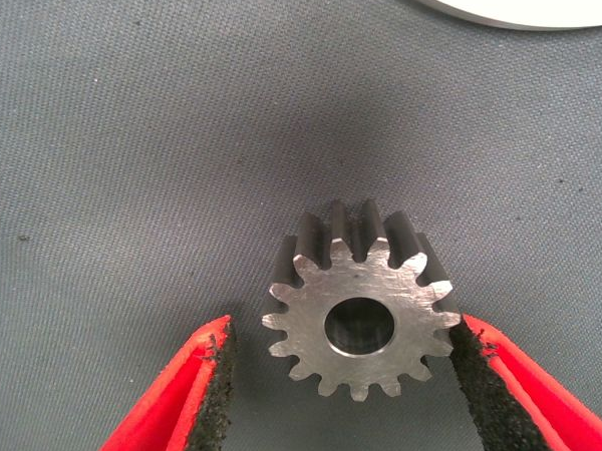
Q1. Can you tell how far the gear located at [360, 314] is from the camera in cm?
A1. 9.1 cm

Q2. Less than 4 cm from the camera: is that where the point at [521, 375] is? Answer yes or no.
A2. no

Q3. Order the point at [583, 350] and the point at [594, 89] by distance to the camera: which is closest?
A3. the point at [594, 89]

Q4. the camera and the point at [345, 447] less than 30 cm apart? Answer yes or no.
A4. yes

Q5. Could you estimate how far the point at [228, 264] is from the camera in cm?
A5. 10.4 cm

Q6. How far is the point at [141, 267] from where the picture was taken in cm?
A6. 10.6 cm

